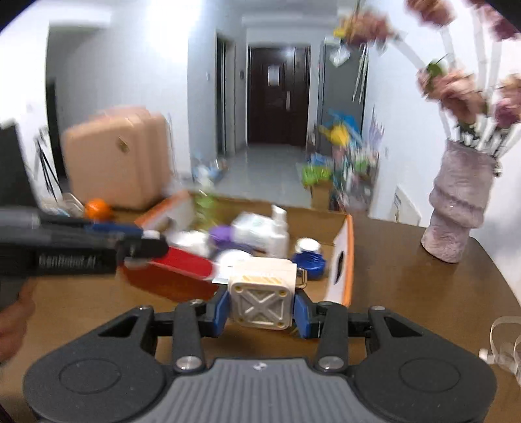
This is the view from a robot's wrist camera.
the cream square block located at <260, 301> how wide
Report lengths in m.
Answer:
0.037 m.
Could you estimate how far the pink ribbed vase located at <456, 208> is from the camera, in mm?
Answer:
343 mm.
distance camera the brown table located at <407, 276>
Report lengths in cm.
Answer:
37.0 cm.
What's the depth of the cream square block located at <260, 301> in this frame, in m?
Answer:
0.135 m.
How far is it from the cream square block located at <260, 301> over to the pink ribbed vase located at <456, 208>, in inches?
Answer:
16.8 in.
